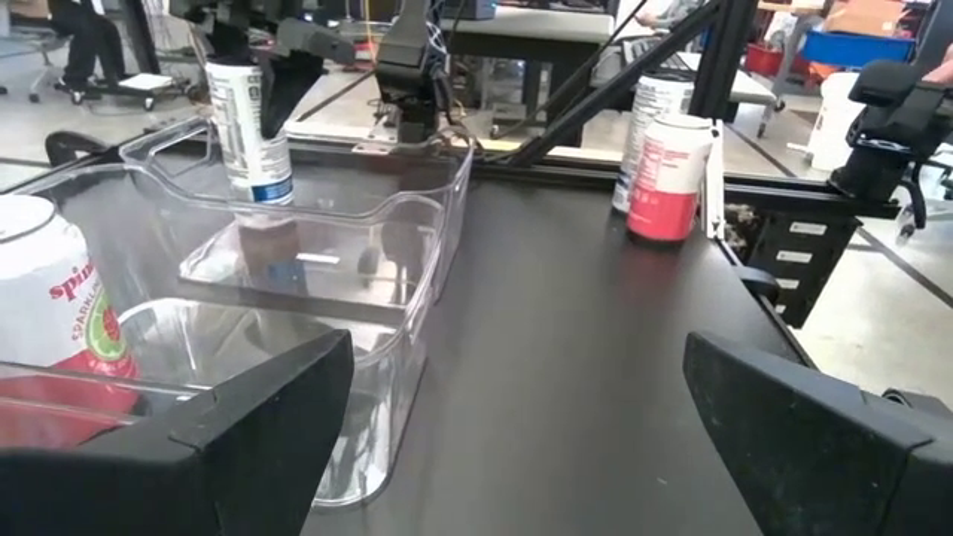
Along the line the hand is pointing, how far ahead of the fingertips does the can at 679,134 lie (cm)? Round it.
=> 39
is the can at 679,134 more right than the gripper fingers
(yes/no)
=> yes
